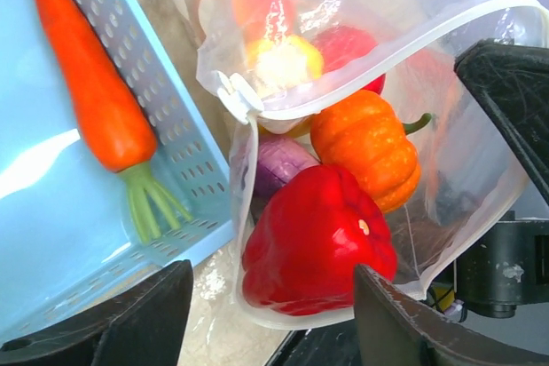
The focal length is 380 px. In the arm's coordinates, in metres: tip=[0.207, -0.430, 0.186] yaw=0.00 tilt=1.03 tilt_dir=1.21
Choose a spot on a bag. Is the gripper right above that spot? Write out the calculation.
Bag: pixel (468, 170)
Going straight down, the gripper lands at: (199, 259)
Gap right in the picture ≈ 0.102 m
Gap up in the picture ≈ 0.047 m
Picture right, in the arm's axes = (cos(yaw), sin(yaw)) = (cos(0.00), sin(0.00)) = (1.000, 0.000)
Picture up, in the arm's axes = (-sin(yaw), cos(yaw)) = (0.000, 1.000)
Move = gap right × picture right + gap up × picture up = 0.102 × (1.000, 0.000) + 0.047 × (0.000, 1.000) = (0.102, 0.047) m
New position = tip + move = (0.207, -0.430) + (0.102, 0.047) = (0.309, -0.383) m
Length of the move = √(0.102² + 0.047²) = 0.112 m
Lined up (within 0.02 m)? 0.112 ≥ 0.02, so no
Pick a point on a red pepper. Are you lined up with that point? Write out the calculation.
Red pepper: pixel (317, 246)
Going straight down, the gripper lands at: (199, 259)
Gap right in the picture ≈ 0.033 m
Gap up in the picture ≈ 0.009 m
Picture right, in the arm's axes = (cos(yaw), sin(yaw)) = (cos(0.00), sin(0.00)) = (1.000, 0.000)
Picture up, in the arm's axes = (-sin(yaw), cos(yaw)) = (0.000, 1.000)
Move = gap right × picture right + gap up × picture up = 0.033 × (1.000, 0.000) + 0.009 × (0.000, 1.000) = (0.033, 0.009) m
New position = tip + move = (0.207, -0.430) + (0.033, 0.009) = (0.240, -0.421) m
Length of the move = √(0.033² + 0.009²) = 0.034 m
Lined up (within 0.02 m)? 0.034 ≥ 0.02, so no
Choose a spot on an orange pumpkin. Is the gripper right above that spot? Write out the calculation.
Orange pumpkin: pixel (366, 150)
Going straight down, the gripper lands at: (199, 259)
Gap right in the picture ≈ 0.081 m
Gap up in the picture ≈ 0.065 m
Picture right, in the arm's axes = (cos(yaw), sin(yaw)) = (cos(0.00), sin(0.00)) = (1.000, 0.000)
Picture up, in the arm's axes = (-sin(yaw), cos(yaw)) = (0.000, 1.000)
Move = gap right × picture right + gap up × picture up = 0.081 × (1.000, 0.000) + 0.065 × (0.000, 1.000) = (0.081, 0.065) m
New position = tip + move = (0.207, -0.430) + (0.081, 0.065) = (0.288, -0.365) m
Length of the move = √(0.081² + 0.065²) = 0.104 m
Lined up (within 0.02 m)? 0.104 ≥ 0.02, so no
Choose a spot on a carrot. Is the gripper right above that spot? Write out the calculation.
Carrot: pixel (96, 94)
Going straight down, the gripper lands at: (199, 259)
Gap right in the picture ≈ -0.058 m
Gap up in the picture ≈ 0.103 m
Picture right, in the arm's axes = (cos(yaw), sin(yaw)) = (cos(0.00), sin(0.00)) = (1.000, 0.000)
Picture up, in the arm's axes = (-sin(yaw), cos(yaw)) = (0.000, 1.000)
Move = gap right × picture right + gap up × picture up = -0.058 × (1.000, 0.000) + 0.103 × (0.000, 1.000) = (-0.058, 0.103) m
New position = tip + move = (0.207, -0.430) + (-0.058, 0.103) = (0.149, -0.327) m
Length of the move = √((-0.058)² + 0.103²) = 0.118 m
Lined up (within 0.02 m)? 0.118 ≥ 0.02, so no
